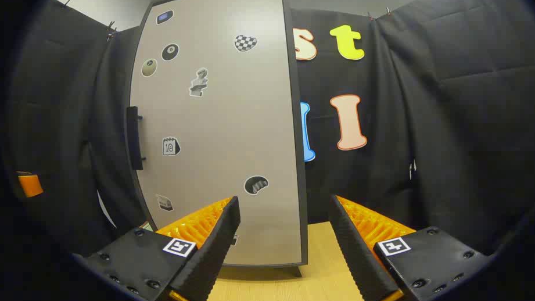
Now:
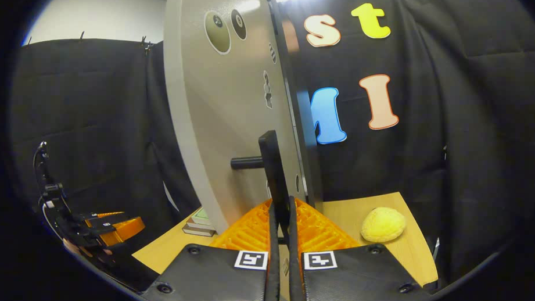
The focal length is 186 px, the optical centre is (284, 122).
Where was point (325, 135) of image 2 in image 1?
hidden
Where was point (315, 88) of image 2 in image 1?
hidden
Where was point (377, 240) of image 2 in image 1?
hidden
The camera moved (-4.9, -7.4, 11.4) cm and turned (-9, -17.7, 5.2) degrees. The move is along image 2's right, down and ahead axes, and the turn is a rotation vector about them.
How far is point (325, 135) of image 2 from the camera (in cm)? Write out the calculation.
Same point in image 1: hidden, so can't triangulate
Depth ≈ 86.4 cm
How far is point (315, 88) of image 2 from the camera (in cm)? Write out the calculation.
Same point in image 1: hidden, so can't triangulate
Depth ≈ 88.2 cm
